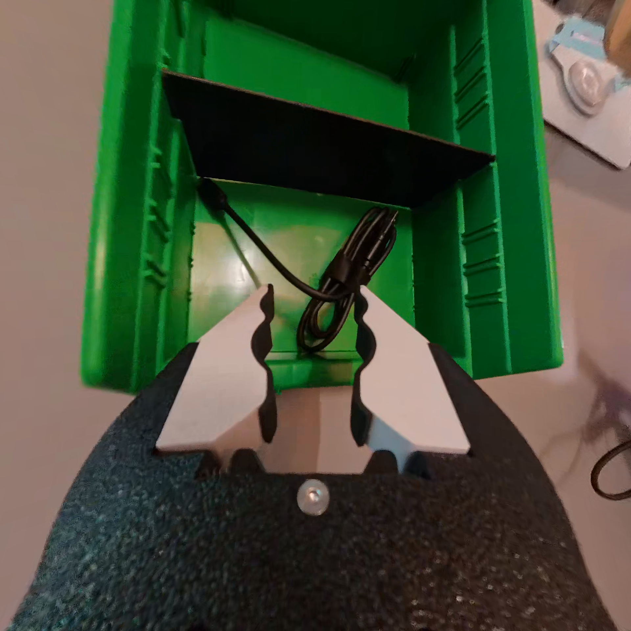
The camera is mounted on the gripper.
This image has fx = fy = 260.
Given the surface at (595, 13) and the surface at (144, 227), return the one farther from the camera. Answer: the surface at (595, 13)
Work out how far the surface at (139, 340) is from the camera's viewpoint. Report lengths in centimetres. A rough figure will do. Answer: ~10 centimeters
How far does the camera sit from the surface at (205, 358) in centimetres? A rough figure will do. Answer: ~9 centimeters
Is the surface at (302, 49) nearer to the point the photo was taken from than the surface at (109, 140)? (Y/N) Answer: N
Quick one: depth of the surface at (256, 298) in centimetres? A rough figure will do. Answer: ~12 centimeters
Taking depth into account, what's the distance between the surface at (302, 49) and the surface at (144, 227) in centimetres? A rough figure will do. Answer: ~23 centimeters
